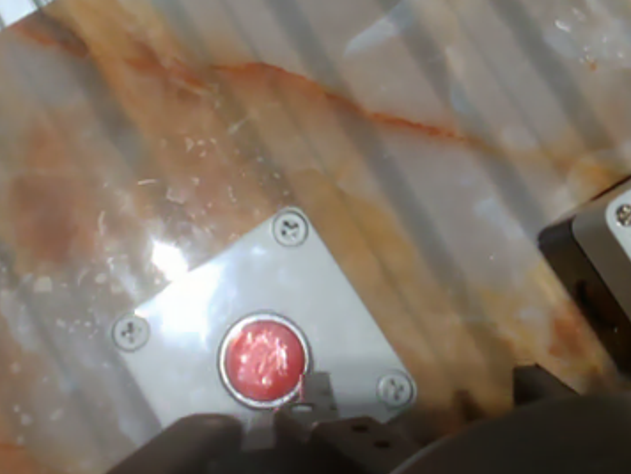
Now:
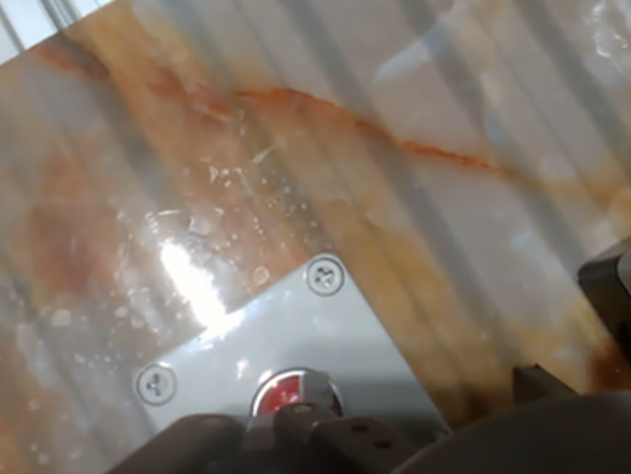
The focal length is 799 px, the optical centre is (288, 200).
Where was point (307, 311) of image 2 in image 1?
[274, 263]
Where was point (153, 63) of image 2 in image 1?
[130, 39]
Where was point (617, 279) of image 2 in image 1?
[572, 238]
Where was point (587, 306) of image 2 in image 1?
[547, 268]
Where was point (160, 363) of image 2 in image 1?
[134, 312]
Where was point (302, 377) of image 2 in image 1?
[267, 321]
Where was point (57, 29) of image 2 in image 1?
[37, 6]
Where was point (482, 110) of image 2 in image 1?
[447, 83]
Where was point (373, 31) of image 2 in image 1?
[342, 7]
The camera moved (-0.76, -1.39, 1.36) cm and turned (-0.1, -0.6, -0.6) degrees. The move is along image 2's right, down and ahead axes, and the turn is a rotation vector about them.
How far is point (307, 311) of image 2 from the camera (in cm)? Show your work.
Match in image 1: (274, 263)
Lens distortion: small
With the camera's turn undone = (274, 263) rotated by (0.1, 0.6, 0.6) degrees = (282, 261)
Parallax in y = 261 − 311 = -50 px
Pixels from centre = 261 − 200 = 61 px
Depth = (focal length × move down − pixels from centre × move ahead) ÷ parallax = (799 × (-1.39) − 61 × 1.36) ÷ (-50) = (-1110.61 − 82.96) ÷ (-50) = -1193.57 ÷ (-50) = 23.9 cm
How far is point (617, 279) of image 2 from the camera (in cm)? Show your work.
Match in image 1: (572, 238)
Lens distortion: small
With the camera's turn undone = (572, 238) rotated by (0.1, 0.6, 0.6) degrees = (581, 240)
Parallax in y = 240 − 279 = -39 px
Pixels from centre = 240 − 200 = 40 px
Depth = (focal length × move down − pixels from centre × move ahead) ÷ parallax = (799 × (-1.39) − 40 × 1.36) ÷ (-39) = (-1110.61 − 54.4) ÷ (-39) = -1165.01 ÷ (-39) = 29.9 cm
